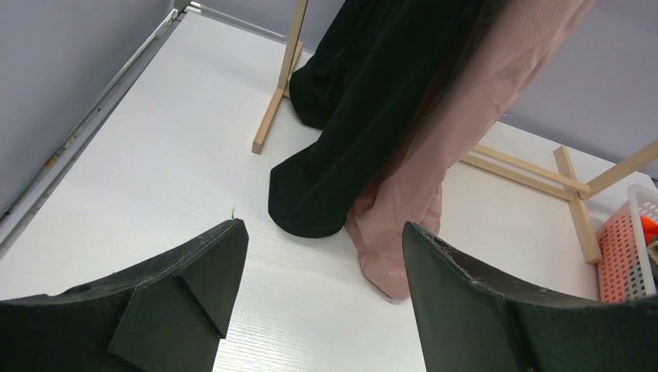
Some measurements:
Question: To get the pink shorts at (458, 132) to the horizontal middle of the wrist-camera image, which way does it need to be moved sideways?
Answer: Left

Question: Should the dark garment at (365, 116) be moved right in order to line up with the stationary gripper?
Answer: No

